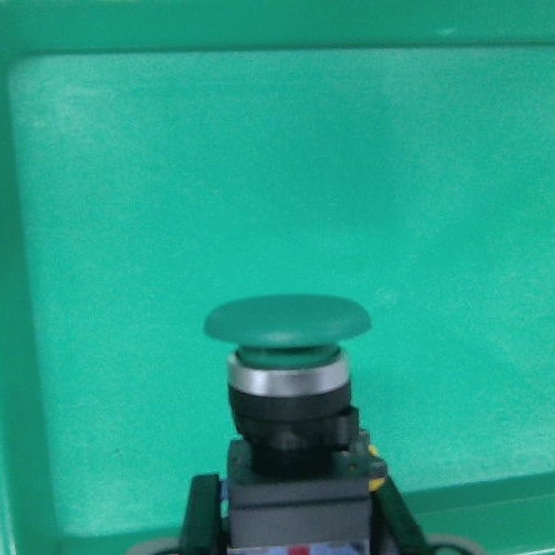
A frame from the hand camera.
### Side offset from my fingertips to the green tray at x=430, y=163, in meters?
Right 0.062 metres.

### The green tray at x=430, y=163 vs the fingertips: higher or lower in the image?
Higher.

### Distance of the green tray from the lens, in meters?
0.236 metres.

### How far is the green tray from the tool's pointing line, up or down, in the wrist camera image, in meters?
Up 0.104 metres.

